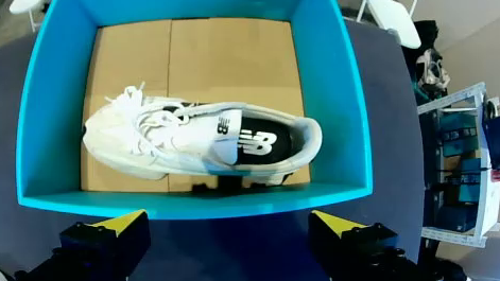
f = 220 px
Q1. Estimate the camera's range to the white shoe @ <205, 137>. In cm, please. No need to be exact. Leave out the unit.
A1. 21

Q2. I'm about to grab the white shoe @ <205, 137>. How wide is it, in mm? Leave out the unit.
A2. 73

